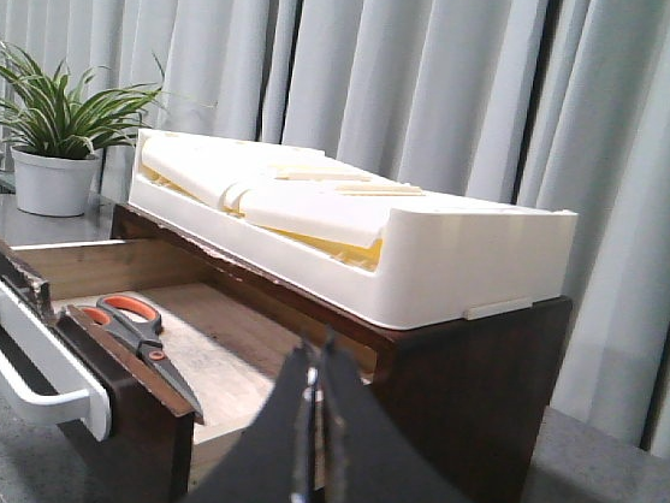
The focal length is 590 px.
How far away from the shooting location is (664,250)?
678 millimetres

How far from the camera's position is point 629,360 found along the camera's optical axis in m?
0.702

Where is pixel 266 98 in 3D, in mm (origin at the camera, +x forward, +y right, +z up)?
(1016, -119, 267)

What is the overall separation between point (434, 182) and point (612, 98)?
0.246 metres

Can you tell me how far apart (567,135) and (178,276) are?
48.3 cm

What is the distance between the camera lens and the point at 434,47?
2.649 feet

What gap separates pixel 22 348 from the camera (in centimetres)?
38.4

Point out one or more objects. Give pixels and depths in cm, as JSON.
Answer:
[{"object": "scissors", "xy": [141, 342], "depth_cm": 41.8}, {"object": "white tray", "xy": [413, 246], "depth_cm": 33.8}, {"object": "potted plant", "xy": [49, 124], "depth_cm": 104.3}, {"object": "open drawer", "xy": [129, 418], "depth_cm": 30.2}]

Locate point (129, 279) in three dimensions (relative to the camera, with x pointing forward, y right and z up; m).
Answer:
(0.526, -0.185, -0.025)

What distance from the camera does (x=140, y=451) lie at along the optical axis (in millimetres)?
295

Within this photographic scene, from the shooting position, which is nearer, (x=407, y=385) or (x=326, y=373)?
(x=326, y=373)

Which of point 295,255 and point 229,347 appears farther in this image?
point 229,347

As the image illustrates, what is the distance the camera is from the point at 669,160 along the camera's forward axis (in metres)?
0.662

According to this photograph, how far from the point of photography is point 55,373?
1.134 ft

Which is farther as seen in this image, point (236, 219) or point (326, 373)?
point (236, 219)

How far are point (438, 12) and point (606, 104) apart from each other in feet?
0.828

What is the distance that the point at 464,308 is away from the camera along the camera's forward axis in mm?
388

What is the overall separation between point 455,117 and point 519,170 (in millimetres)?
120
